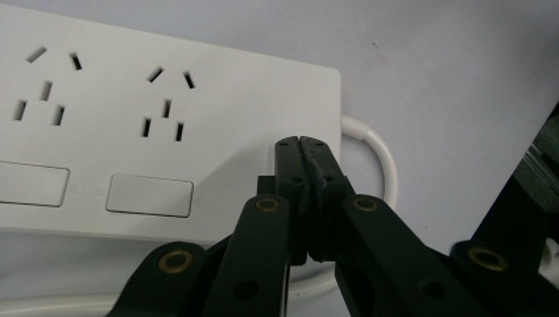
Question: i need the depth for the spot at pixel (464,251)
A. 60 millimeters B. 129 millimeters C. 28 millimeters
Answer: A

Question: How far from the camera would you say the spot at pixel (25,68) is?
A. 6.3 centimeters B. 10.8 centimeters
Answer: B

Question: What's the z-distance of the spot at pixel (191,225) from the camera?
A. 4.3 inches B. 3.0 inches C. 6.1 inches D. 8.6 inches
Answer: A

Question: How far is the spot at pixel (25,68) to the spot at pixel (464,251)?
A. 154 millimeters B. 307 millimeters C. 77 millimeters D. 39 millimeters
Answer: A

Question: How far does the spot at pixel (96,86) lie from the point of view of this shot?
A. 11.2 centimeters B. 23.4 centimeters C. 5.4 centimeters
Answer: A

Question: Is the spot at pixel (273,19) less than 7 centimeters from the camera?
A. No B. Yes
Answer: A

